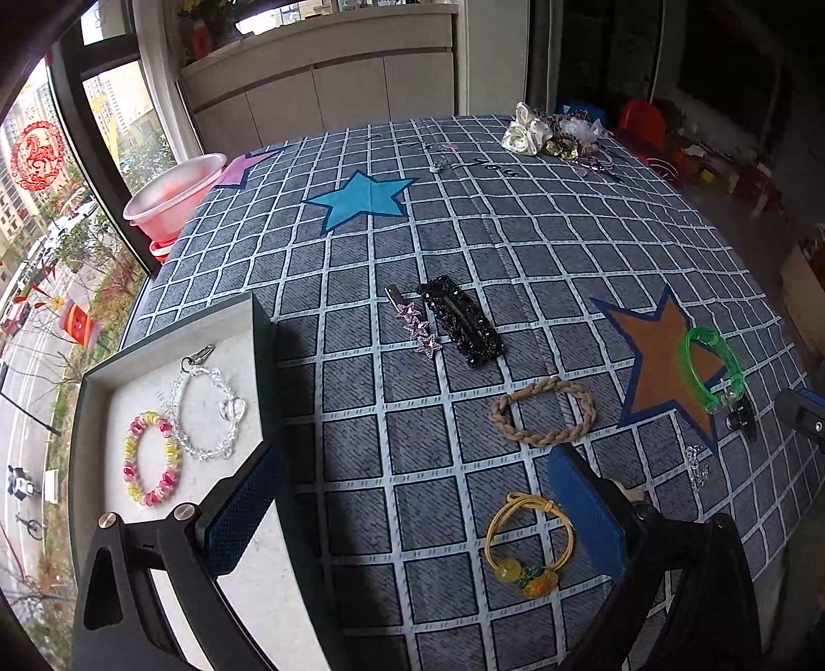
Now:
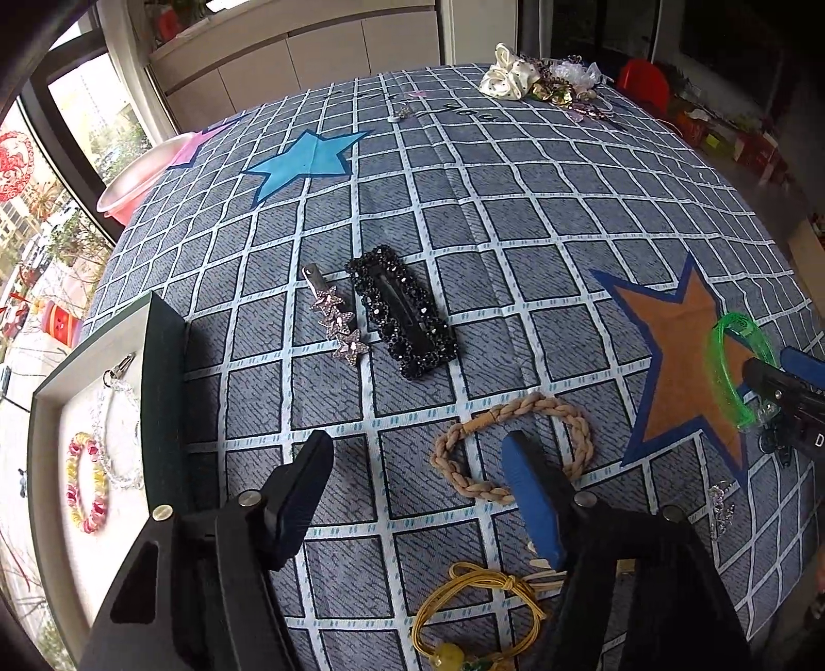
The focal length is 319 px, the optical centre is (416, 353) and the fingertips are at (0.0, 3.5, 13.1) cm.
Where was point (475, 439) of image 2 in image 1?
[517, 407]
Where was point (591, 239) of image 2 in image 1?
[591, 276]
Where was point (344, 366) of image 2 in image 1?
[423, 359]
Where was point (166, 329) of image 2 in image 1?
[264, 324]
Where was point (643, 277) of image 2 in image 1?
[629, 303]
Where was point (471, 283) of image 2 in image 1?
[509, 305]
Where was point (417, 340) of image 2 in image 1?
[476, 342]
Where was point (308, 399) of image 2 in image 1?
[396, 381]
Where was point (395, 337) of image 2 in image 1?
[462, 339]
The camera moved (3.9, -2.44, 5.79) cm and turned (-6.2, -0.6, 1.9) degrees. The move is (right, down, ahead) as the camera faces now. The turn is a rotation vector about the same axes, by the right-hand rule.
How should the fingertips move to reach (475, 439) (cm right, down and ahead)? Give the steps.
Match in image 1: (517, 407)
Lens distortion: small
Corrected for the turn = (517, 407) rotated by (6.2, 0.6, -1.9) degrees = (521, 369)
Parallax in y = 369 − 439 = -70 px
Pixels from centre = 369 − 353 = 16 px
Depth = (focal length × move down − pixels from centre × move ahead) / parallax = (319 × (-2.44) − 16 × 5.79) / (-70) = (-778.36 − 92.64) / (-70) = -871 / (-70) = 12.4 cm
Right of the camera ≈ 2.4 cm
Down from the camera ≈ 3.5 cm
From the fingertips = (right, down, depth) − fingertips = (2.4, 3.5, 12.4) − (0.0, 3.5, 13.1) = (2.4, 0.0, -0.7) cm
If I closed now, would that point be between the fingertips? maybe
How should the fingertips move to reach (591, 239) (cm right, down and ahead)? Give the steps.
Match in image 1: (591, 276)
Lens distortion: too large to triangulate
Estimated depth ≈ 16.6 cm
Right of the camera ≈ 10.7 cm
Down from the camera ≈ -7.0 cm
From the fingertips = (right, down, depth) − fingertips = (10.7, -7.0, 16.6) − (0.0, 3.5, 13.1) = (10.7, -10.5, 3.5) cm
If I closed now, would that point be between the fingertips? no
